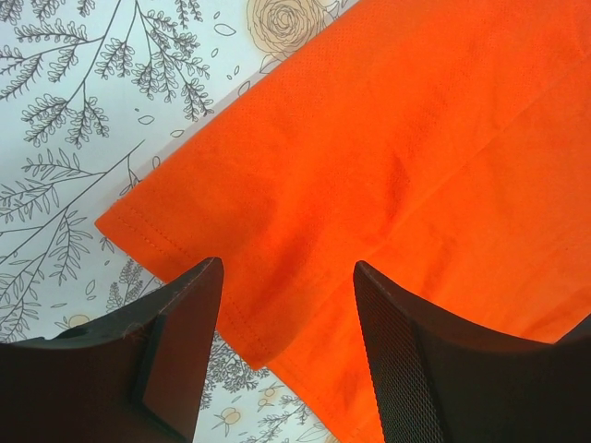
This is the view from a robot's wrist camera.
Input: Depth of the spot at 48,198 from the viewer?
(1) 17 cm
(2) 31 cm
Output: (1) 17 cm
Input: Estimate the distance from the camera to the spot at 297,20.
(1) 3 cm
(2) 9 cm
(3) 18 cm
(4) 5 cm
Output: (3) 18 cm
Input: Tell me if the spot at 342,74 is nearer to the camera than 30 cm.
(1) Yes
(2) No
Output: (1) Yes
Input: How far are the spot at 391,266 and the spot at 505,285 from each other?
(1) 11 cm
(2) 36 cm
(3) 20 cm
Output: (1) 11 cm
Input: closest to cam between the spot at 537,163 and the spot at 459,128?
(1) the spot at 459,128
(2) the spot at 537,163
Output: (1) the spot at 459,128
